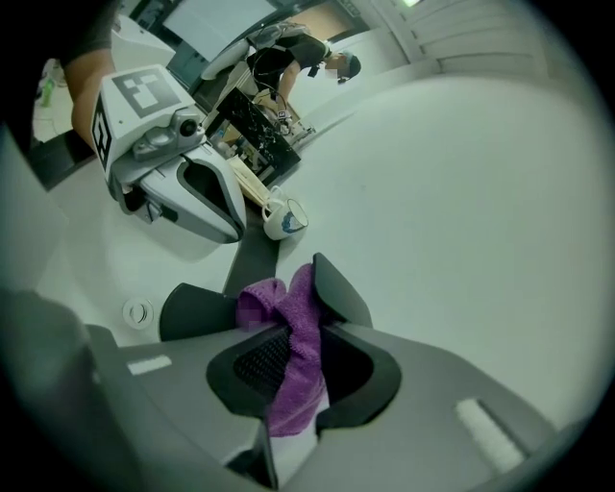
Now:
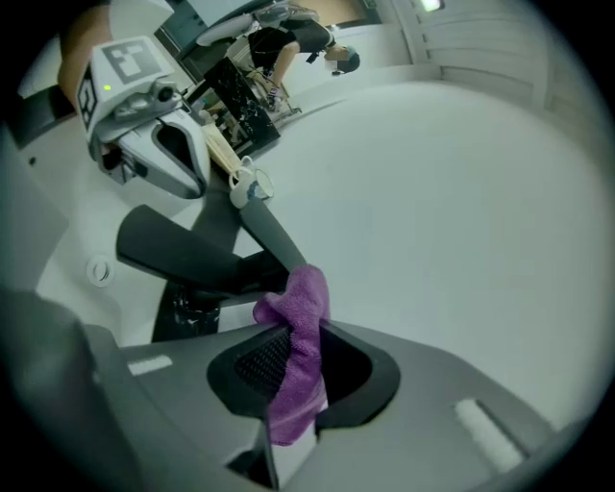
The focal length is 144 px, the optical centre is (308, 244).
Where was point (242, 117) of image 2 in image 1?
[261, 145]
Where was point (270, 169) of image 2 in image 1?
[298, 195]
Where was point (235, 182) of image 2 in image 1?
[268, 213]
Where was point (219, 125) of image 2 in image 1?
[240, 155]
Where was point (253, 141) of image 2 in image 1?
[274, 167]
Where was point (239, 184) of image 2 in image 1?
[273, 216]
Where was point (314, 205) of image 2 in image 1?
[356, 232]
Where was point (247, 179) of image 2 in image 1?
[280, 210]
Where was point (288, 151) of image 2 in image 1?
[313, 174]
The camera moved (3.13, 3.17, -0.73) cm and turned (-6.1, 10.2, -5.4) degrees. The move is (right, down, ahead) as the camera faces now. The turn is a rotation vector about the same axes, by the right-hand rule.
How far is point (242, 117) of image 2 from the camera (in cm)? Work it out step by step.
Same point in image 1: (261, 145)
Lens distortion: too large to triangulate
Estimated depth ≈ 52.9 cm
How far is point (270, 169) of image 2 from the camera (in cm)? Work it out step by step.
Same point in image 1: (298, 195)
Lens distortion: too large to triangulate
Estimated depth ≈ 47.2 cm
